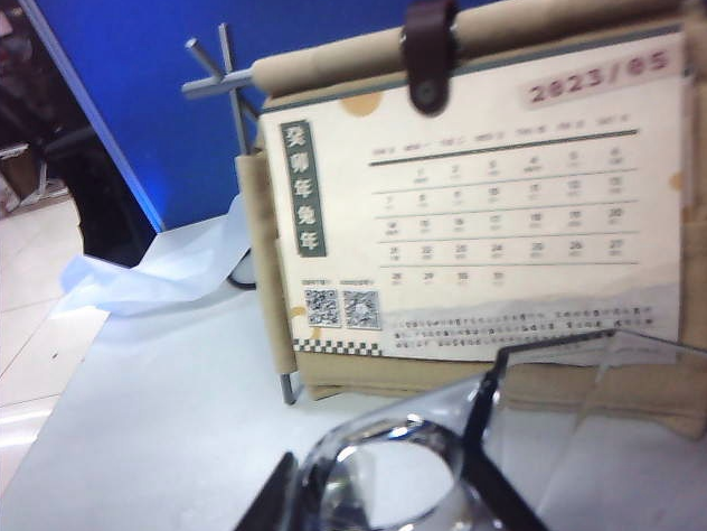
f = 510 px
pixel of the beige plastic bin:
beige plastic bin not visible
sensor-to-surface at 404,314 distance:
21.9 cm
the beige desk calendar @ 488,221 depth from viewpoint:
19.3 cm
